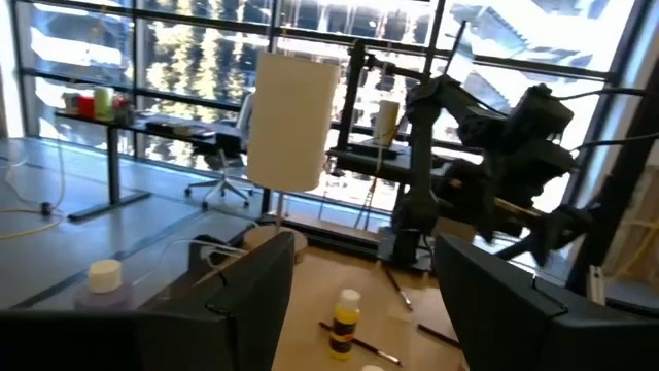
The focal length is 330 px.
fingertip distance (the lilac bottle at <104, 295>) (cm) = 31.8
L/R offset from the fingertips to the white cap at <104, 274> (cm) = 22.8 left
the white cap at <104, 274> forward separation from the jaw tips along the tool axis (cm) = 17.0
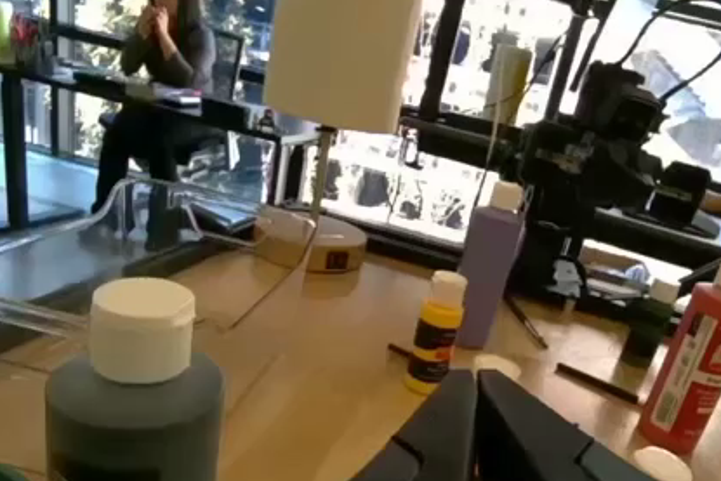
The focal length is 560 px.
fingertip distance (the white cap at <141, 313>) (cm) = 11.5
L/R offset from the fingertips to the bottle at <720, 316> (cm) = 21.5 right
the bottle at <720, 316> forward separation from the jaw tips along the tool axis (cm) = 29.4
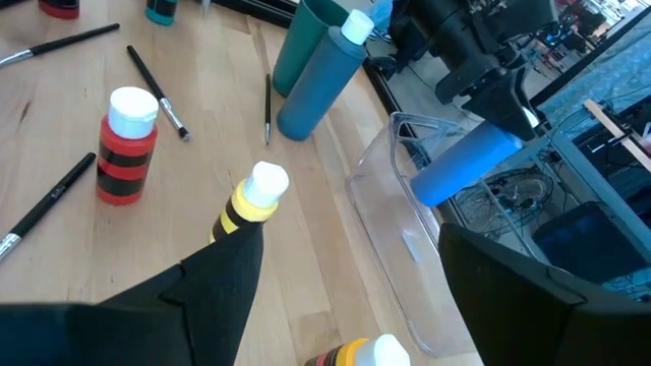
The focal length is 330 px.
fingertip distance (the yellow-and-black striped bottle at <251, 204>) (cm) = 14.0
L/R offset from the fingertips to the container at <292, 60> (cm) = 5.2 left
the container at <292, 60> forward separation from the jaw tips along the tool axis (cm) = 35.0
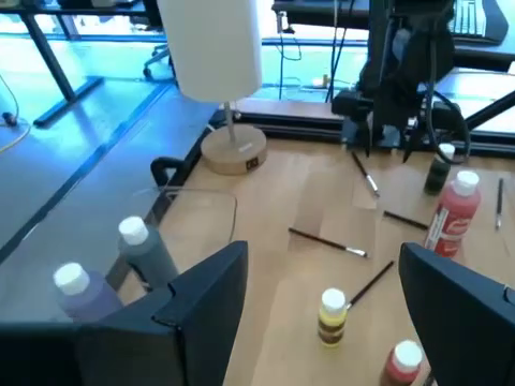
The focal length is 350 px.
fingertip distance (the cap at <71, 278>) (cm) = 34.4
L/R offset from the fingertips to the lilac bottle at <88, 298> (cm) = 22.7 left
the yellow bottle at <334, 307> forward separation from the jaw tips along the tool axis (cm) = 22.9
